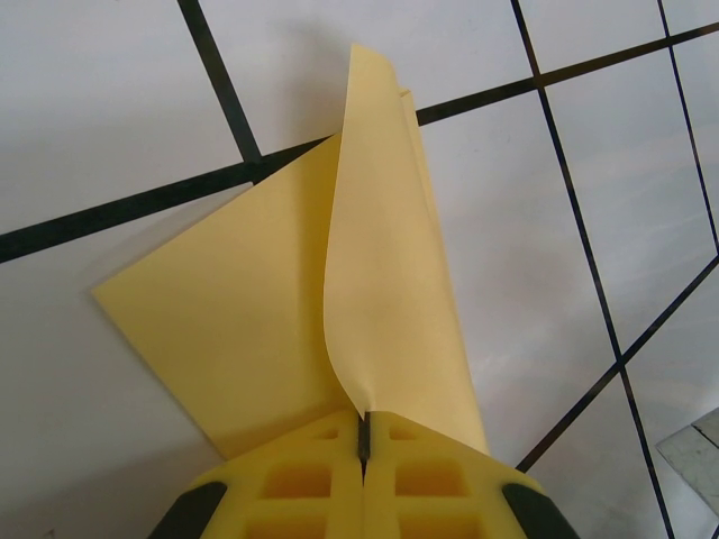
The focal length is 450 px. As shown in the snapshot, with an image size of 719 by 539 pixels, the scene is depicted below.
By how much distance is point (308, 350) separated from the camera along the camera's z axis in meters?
0.091

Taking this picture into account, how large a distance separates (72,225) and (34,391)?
26mm

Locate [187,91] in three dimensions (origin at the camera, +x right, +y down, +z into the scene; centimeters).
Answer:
(-3.2, -3.3, 8.2)

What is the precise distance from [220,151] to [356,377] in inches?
2.08

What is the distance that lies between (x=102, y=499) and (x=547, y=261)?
0.126 m

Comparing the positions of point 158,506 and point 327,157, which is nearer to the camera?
point 158,506

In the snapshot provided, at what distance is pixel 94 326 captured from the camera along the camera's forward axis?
0.072 metres

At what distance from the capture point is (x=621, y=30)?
168 millimetres

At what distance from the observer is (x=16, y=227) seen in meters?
0.067

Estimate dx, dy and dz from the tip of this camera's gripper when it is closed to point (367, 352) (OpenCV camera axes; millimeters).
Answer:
(1, -17, 1)

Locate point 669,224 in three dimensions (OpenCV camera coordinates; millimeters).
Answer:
(128, -20, 180)

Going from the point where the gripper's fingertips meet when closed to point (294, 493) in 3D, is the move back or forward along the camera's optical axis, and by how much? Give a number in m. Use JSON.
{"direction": "back", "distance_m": 0.021}

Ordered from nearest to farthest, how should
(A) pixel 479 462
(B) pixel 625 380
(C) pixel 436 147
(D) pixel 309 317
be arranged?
(A) pixel 479 462 → (D) pixel 309 317 → (C) pixel 436 147 → (B) pixel 625 380

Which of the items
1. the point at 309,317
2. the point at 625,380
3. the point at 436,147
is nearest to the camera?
the point at 309,317

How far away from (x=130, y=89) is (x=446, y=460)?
0.270ft

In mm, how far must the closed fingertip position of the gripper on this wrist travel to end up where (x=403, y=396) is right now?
12

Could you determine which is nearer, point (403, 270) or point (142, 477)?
point (142, 477)

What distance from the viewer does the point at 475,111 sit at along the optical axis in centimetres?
12.3

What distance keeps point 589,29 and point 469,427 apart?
5.65 inches

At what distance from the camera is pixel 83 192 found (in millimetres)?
72

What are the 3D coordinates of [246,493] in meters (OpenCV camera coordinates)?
(-0.015, 0.031, 0.062)

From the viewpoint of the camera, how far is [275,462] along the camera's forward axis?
0.071m

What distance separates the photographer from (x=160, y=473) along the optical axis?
76 millimetres

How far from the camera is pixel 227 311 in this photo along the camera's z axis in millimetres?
84

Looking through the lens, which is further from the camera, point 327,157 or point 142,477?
point 327,157

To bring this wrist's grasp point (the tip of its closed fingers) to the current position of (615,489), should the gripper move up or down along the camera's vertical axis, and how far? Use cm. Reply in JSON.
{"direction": "down", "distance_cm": 4.0}

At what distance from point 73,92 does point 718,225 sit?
25.5cm
